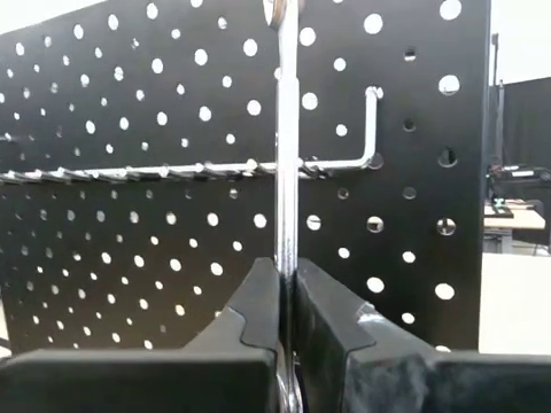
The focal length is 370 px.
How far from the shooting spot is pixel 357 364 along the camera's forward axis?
0.056 meters

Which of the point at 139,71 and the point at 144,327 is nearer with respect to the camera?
the point at 139,71

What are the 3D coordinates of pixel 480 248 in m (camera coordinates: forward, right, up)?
(0.142, 0.075, -0.016)

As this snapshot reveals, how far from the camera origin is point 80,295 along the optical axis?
230 millimetres

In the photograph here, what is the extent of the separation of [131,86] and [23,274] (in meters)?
0.162

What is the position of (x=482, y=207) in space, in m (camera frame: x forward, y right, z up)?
(0.141, 0.076, 0.000)

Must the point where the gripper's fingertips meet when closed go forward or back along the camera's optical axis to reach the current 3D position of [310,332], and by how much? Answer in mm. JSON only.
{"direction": "back", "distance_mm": 31}

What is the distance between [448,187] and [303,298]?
8.7 cm

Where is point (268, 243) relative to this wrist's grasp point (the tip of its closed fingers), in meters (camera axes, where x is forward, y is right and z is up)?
(0.065, -0.006, 0.002)

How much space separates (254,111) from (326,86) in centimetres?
3.4

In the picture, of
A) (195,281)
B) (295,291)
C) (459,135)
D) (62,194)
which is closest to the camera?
(295,291)

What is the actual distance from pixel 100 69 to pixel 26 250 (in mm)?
140

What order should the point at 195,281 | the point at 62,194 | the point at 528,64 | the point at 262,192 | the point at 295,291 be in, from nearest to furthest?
the point at 295,291
the point at 262,192
the point at 195,281
the point at 62,194
the point at 528,64

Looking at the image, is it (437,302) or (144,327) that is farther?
(144,327)

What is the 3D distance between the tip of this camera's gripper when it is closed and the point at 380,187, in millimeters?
63

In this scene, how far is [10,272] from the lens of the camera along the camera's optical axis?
0.826 ft

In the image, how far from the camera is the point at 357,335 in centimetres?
6.4

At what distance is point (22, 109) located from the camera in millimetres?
221

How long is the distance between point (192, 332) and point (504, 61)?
3.998 m

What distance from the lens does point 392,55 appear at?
0.143 meters

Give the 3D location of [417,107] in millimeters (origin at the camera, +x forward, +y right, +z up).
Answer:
(142, 52, 37)

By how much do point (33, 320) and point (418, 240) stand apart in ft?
0.854

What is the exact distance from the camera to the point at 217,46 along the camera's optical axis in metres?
0.169

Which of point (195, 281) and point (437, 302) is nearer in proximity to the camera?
point (437, 302)

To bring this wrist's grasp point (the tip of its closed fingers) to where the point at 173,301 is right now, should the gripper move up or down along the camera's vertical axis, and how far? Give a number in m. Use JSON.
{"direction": "down", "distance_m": 0.033}

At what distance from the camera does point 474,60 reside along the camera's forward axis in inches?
5.25

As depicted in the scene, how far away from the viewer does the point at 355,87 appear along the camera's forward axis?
0.149 meters
